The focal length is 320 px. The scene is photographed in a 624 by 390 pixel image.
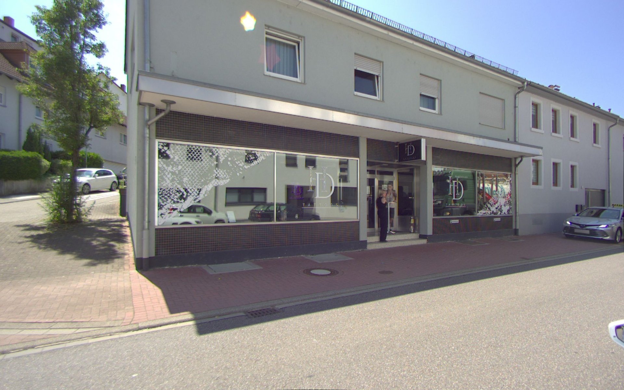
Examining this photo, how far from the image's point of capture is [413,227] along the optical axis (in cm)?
1196

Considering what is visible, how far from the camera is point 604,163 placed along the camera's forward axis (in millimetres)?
20527

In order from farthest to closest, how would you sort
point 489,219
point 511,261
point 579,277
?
1. point 489,219
2. point 511,261
3. point 579,277

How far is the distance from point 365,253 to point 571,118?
1719 cm

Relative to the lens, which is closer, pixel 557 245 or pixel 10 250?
pixel 10 250

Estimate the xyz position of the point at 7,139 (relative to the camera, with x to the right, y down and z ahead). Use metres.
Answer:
(-19.11, -3.48, 19.91)

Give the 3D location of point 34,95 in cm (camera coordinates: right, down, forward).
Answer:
(-860, -302, 985)

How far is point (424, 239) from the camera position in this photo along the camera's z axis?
1150 centimetres

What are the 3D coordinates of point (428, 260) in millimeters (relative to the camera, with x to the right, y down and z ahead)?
(2946, 1556, 8231)

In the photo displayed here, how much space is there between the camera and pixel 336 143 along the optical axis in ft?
31.2

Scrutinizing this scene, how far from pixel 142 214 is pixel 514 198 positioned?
14.9 metres

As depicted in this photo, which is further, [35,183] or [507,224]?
[35,183]

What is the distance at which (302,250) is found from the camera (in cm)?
878

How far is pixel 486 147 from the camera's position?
12412mm

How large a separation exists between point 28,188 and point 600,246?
1075 inches

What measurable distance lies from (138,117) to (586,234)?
18.6 meters

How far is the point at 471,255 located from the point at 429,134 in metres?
3.72

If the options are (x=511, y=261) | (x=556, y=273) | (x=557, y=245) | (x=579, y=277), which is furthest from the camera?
(x=557, y=245)

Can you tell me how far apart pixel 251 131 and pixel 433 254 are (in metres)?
5.99

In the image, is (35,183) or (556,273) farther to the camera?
(35,183)

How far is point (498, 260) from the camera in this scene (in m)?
8.55

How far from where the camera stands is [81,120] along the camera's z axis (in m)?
10.7

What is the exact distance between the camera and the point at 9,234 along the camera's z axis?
26.2 ft
